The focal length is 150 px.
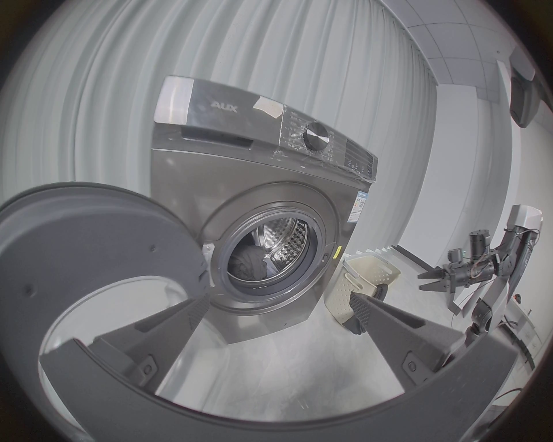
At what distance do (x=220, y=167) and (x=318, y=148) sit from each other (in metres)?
0.198

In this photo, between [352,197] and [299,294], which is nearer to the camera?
[352,197]

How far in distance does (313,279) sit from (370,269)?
2.110ft

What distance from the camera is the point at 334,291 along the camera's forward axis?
78.9 centimetres

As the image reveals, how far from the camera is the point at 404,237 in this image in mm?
1950

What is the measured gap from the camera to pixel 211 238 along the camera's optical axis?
30.6 centimetres

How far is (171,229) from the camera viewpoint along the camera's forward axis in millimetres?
158

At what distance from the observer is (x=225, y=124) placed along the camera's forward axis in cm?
21.0

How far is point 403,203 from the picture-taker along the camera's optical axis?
1603 mm

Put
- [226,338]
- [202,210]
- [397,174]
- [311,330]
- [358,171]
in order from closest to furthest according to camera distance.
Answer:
[202,210] < [358,171] < [226,338] < [311,330] < [397,174]

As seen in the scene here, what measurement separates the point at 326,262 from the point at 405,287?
4.584 ft

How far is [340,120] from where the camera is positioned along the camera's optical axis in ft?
2.719

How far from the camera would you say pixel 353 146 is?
1.169 feet

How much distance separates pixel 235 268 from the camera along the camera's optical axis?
20.35 inches

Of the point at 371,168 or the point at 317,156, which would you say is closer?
the point at 317,156

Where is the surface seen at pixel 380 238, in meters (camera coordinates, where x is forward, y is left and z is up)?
(1.706, -1.367, -0.244)

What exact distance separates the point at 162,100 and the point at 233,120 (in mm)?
121

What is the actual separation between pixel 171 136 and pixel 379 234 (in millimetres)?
2091

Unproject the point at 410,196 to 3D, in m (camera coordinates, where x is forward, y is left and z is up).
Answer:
(1.614, -1.844, 0.327)

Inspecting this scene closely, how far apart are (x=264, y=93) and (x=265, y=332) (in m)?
1.164

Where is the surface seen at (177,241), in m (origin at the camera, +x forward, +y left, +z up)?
(0.173, 0.129, -0.028)

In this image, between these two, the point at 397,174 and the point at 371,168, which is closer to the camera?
the point at 371,168

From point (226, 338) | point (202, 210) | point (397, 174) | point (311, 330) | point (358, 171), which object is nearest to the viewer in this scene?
point (202, 210)
